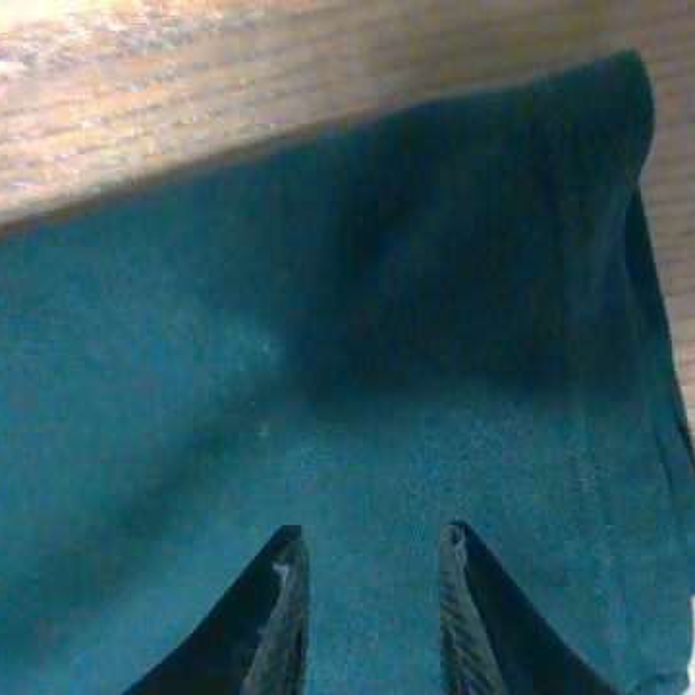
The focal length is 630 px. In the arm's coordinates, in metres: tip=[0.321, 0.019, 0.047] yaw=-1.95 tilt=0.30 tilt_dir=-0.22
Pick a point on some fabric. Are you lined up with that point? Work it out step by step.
Fabric: pixel (333, 344)
Where the gripper would land: (385, 456)
Gap right in the picture ≈ -0.013 m
Gap up in the picture ≈ 0.027 m
Picture right, in the arm's axes = (cos(yaw), sin(yaw)) = (cos(-1.95), sin(-1.95)) = (-0.370, -0.929)
Picture up, in the arm's axes = (-sin(yaw), cos(yaw)) = (0.929, -0.370)
Move = gap right * picture right + gap up * picture up = -0.013 * (-0.370, -0.929) + 0.027 * (0.929, -0.370) = (0.030, 0.002) m
New position = tip + move = (0.321, 0.019) + (0.030, 0.002) = (0.351, 0.021) m
Length of the move = sqrt(0.030^2 + 0.002^2) = 0.030 m
Lined up (within 0.02 m)? 0.030 >= 0.02, so no
